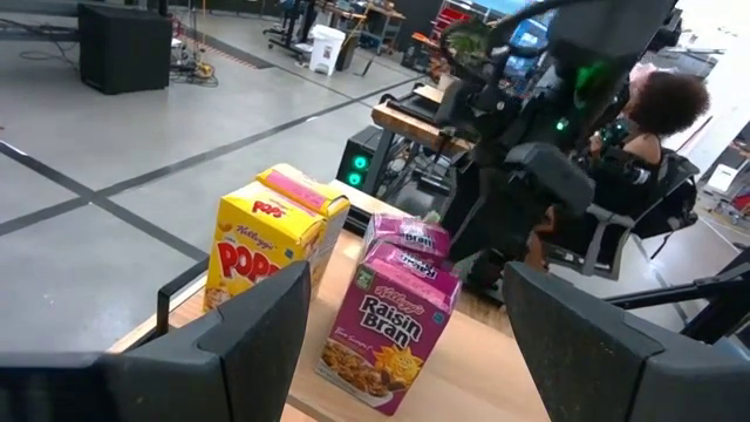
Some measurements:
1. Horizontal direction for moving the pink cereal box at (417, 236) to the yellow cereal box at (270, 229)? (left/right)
left
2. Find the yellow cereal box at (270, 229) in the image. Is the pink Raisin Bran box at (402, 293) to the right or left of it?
right
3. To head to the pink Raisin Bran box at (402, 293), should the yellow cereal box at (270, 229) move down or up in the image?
down
